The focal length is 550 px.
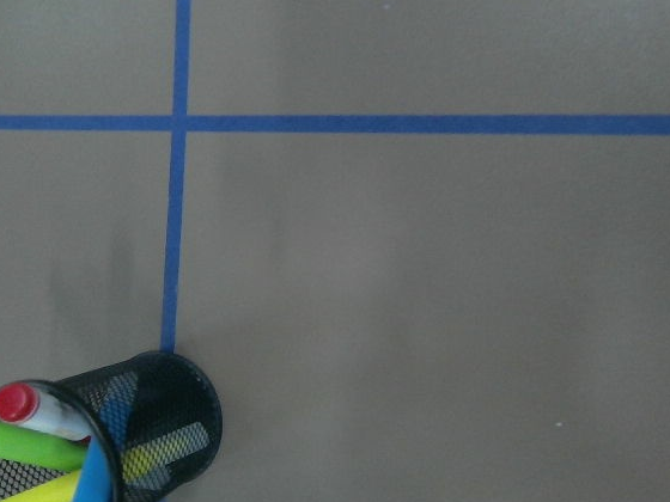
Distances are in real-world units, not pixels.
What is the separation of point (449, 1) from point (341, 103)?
0.076 m

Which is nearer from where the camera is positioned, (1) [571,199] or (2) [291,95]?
(1) [571,199]

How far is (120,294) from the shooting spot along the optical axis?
1.138 ft

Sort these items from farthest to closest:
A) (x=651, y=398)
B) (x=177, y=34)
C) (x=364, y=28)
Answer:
(x=177, y=34), (x=364, y=28), (x=651, y=398)

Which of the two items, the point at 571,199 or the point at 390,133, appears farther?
the point at 390,133

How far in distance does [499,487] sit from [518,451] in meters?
0.022

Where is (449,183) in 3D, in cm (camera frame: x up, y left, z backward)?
(3.5, -6.0, -28.6)

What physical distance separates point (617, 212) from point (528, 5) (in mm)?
112

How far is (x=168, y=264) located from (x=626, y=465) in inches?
10.64

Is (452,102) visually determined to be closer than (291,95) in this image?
Yes

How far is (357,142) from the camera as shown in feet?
0.986

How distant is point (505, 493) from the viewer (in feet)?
0.922

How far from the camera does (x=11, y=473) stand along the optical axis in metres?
0.271

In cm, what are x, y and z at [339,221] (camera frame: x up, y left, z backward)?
(1.6, -0.2, -30.5)

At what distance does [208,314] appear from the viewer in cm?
32.9

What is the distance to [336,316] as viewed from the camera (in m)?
0.306

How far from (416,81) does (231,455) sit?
23.7 centimetres

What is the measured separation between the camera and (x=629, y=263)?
0.262 m

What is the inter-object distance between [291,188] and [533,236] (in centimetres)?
13.3

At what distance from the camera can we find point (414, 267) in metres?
0.293

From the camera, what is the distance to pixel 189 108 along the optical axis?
330 mm

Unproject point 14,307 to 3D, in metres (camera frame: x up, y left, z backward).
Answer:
(-0.038, 0.212, -0.371)

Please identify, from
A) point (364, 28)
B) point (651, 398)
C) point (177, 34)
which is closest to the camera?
point (651, 398)
